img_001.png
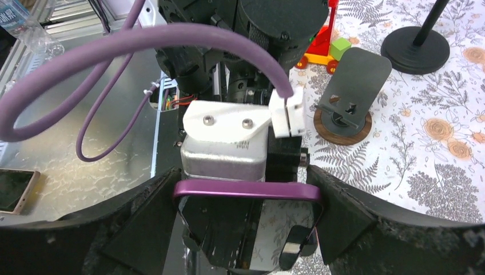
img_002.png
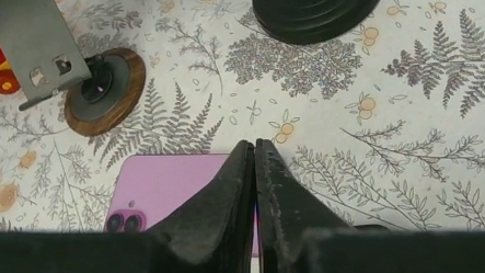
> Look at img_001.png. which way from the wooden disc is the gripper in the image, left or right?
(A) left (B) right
A
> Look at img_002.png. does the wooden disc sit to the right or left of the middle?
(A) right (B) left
B
